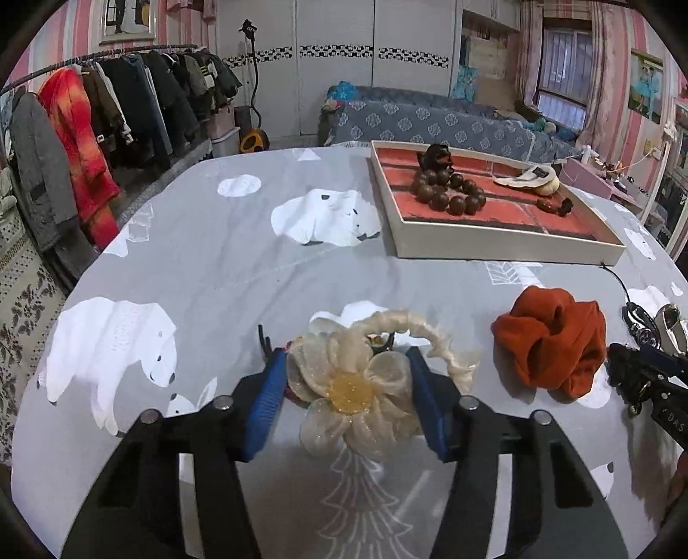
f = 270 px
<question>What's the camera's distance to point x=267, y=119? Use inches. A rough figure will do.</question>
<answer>112 inches.</answer>
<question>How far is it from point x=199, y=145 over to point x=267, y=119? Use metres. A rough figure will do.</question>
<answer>1.44 metres.</answer>
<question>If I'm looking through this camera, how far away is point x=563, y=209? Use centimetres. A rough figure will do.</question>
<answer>28 centimetres.</answer>
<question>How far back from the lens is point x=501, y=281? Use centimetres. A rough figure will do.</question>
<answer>20 centimetres.</answer>
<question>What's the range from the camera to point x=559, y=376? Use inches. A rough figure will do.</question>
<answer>4 inches.</answer>
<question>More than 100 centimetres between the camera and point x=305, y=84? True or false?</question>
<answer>True.</answer>
